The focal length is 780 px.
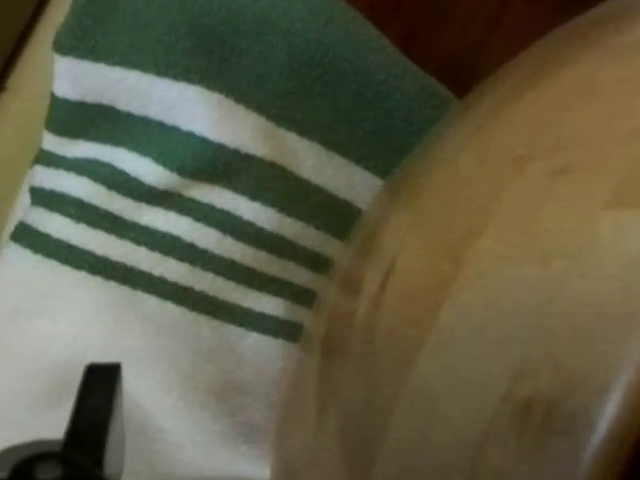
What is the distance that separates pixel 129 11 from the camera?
0.647ft

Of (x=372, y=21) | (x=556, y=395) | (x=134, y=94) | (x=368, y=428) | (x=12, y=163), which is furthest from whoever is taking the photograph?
(x=12, y=163)

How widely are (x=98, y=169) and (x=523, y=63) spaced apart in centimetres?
10.4

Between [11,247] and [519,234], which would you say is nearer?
[519,234]

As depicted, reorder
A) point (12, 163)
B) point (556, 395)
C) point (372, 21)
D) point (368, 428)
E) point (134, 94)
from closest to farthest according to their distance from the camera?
point (556, 395) → point (368, 428) → point (134, 94) → point (372, 21) → point (12, 163)

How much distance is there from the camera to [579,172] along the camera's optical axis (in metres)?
0.133

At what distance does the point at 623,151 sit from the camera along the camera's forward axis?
13.0 cm

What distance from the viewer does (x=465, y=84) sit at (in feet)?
0.891

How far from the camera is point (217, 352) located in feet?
0.717

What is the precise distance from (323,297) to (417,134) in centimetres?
7.7

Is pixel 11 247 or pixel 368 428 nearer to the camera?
pixel 368 428

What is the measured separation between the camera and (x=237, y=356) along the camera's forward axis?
8.77 inches

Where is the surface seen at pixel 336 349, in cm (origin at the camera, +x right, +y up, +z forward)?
(0.3, -2.2, 15.9)

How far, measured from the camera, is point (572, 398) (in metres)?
0.115

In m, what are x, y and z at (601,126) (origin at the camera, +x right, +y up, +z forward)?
(0.044, 0.018, 0.136)

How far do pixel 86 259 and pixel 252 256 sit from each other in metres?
0.046

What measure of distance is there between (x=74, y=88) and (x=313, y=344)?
9.1 centimetres

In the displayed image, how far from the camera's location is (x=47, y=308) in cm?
20.1

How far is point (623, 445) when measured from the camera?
11.2 centimetres

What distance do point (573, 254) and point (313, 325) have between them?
71mm

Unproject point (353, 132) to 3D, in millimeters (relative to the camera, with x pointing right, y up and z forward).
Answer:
(9, 30, 229)

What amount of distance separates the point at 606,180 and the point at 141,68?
11.6 centimetres

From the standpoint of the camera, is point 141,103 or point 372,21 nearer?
point 141,103
